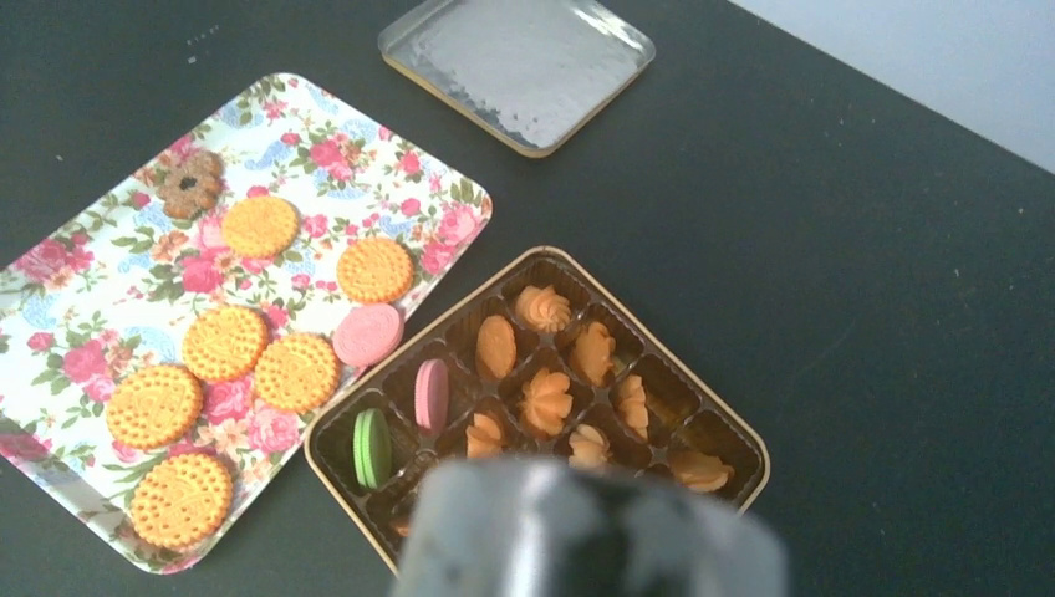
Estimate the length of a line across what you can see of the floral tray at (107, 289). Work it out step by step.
Real size ≈ 30.1 cm
Edges: (42, 487), (358, 112)
Size in the image = √((358 − 42)² + (487 − 112)²) = 490 px
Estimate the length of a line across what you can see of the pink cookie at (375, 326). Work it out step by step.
Real size ≈ 4.4 cm
Edges: (342, 360), (394, 308)
Size in the image = √((394 − 342)² + (360 − 308)²) = 74 px
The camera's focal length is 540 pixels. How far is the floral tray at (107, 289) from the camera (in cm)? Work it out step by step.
Distance from the camera = focal length × real size ÷ size in the image = 540 × 30.1 ÷ 490 = 33.2 cm
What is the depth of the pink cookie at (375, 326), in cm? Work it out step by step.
Distance from the camera = focal length × real size ÷ size in the image = 540 × 4.4 ÷ 74 = 32.1 cm
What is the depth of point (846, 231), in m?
0.43
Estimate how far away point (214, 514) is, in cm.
27.8
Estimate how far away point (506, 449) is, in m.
0.29
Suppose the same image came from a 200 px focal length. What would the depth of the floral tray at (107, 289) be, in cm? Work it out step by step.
Distance from the camera = focal length × real size ÷ size in the image = 200 × 30.1 ÷ 490 = 12.3 cm
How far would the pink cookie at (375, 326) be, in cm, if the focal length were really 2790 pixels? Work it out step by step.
Distance from the camera = focal length × real size ÷ size in the image = 2790 × 4.4 ÷ 74 = 165.9 cm
